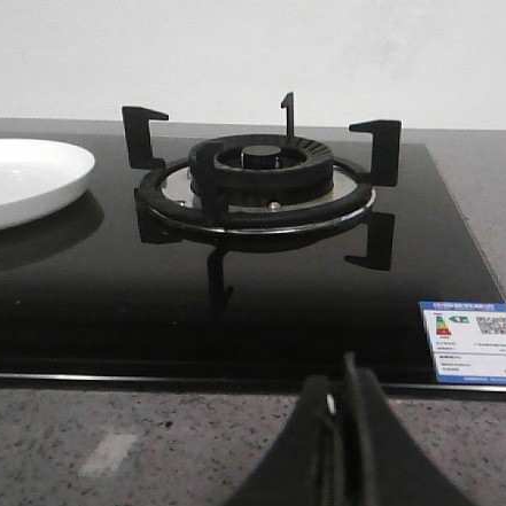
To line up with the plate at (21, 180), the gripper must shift left.
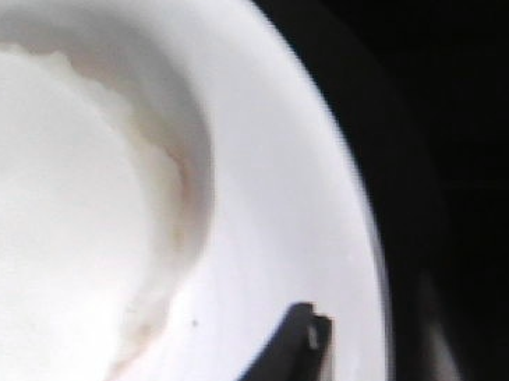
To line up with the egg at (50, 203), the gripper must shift left.
